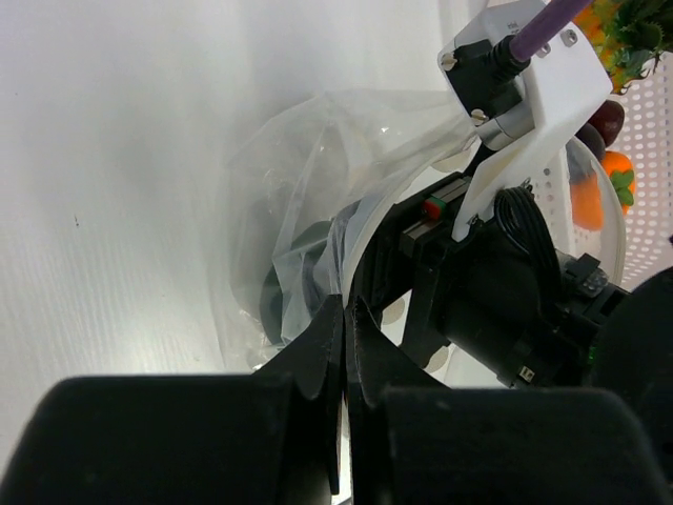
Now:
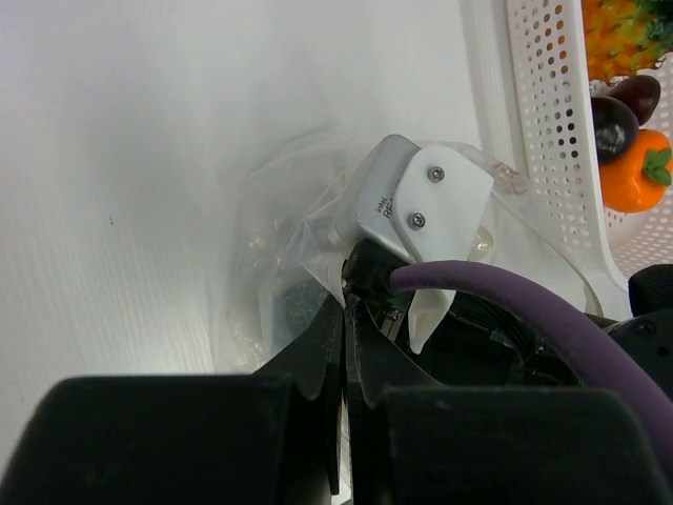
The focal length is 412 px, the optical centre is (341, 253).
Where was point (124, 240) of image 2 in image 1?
[90, 242]
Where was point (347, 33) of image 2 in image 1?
[330, 40]
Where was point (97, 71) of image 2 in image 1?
[67, 62]
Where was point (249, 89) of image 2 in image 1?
[229, 91]
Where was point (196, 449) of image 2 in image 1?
on the gripper
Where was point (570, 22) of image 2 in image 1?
hidden
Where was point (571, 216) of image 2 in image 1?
hidden
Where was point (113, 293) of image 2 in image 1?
[75, 297]
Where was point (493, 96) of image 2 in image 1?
hidden
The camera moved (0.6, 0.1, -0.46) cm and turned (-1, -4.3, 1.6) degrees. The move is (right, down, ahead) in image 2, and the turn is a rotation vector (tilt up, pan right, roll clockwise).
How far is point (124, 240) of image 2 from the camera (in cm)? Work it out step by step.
In image 1: (90, 242)
Lens distortion: small
With the camera's turn undone = (90, 242) rotated by (1, 4.3, -1.6) degrees = (130, 242)
Shift in x = 130 - 124 = 6 px, too small to triangulate
Depth by eye ≈ 26.5 cm
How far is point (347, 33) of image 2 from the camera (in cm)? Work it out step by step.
In image 1: (330, 40)
Lens distortion: small
With the camera's turn undone = (330, 40) rotated by (1, 4.3, -1.6) degrees = (355, 31)
Shift in x = 355 - 347 = 8 px, too small to triangulate
Depth by eye ≈ 32.2 cm
